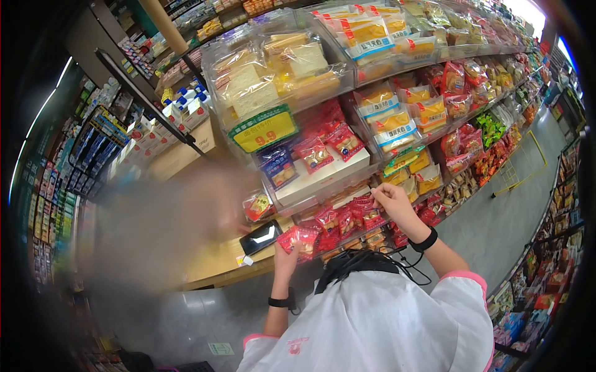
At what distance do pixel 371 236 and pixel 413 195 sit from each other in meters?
0.235

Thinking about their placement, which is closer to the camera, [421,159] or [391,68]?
[391,68]

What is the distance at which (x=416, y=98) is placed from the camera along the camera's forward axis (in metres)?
0.472

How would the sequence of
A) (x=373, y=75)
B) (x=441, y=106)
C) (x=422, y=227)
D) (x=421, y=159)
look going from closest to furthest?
(x=422, y=227) < (x=373, y=75) < (x=441, y=106) < (x=421, y=159)

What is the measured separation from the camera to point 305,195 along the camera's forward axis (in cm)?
53.5

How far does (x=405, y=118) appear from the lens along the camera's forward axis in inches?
17.46

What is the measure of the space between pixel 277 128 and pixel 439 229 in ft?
5.395

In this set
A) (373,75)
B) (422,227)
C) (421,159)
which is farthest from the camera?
(421,159)

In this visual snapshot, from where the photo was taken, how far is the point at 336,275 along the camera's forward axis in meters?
0.456

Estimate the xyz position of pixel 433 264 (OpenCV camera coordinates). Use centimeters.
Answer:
(28.5, 19.0, 30.6)

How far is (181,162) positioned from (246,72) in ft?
1.267

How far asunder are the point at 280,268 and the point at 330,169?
294 millimetres

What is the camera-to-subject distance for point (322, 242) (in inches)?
25.28

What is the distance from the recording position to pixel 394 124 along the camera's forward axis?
44.9cm

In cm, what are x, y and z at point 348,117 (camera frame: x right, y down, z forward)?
(14.3, -17.8, 54.1)

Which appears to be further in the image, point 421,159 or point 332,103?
point 421,159

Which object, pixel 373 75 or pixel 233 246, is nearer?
pixel 373 75

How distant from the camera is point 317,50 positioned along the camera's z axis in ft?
1.274

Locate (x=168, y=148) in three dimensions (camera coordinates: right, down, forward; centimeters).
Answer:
(-53.5, -11.4, 63.3)

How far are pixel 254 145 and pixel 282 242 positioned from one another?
0.288 metres

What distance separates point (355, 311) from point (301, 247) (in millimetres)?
289

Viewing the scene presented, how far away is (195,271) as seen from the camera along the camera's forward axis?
2.100 ft

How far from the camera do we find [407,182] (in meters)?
0.615
